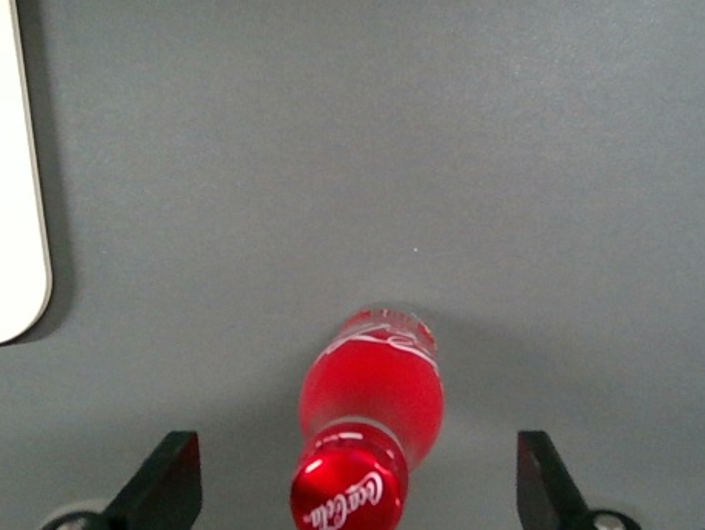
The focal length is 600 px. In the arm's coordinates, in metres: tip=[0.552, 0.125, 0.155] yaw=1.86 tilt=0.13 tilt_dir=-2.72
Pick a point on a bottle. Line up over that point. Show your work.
Bottle: at (373, 392)
Spot straight below the gripper: (351, 446)
Offset right in the image ≈ 0.005 m
Offset up in the image ≈ 0.011 m
Image right, in the arm's axes = (cos(yaw), sin(yaw)) = (cos(1.86), sin(1.86)) = (-0.285, 0.958)
Image up, in the arm's axes = (-sin(yaw), cos(yaw)) = (-0.958, -0.285)
Move = offset right * image right + offset up * image up = 0.005 * (-0.285, 0.958) + 0.011 * (-0.958, -0.285) = (-0.012, 0.002) m
Target = tip + move = (0.552, 0.125) + (-0.012, 0.002) = (0.540, 0.127) m
Distance to move = sqrt((-0.012)^2 + 0.002^2) = 0.012 m
Lined up to begin with (within 0.02 m)? 0.012 < 0.02, so yes
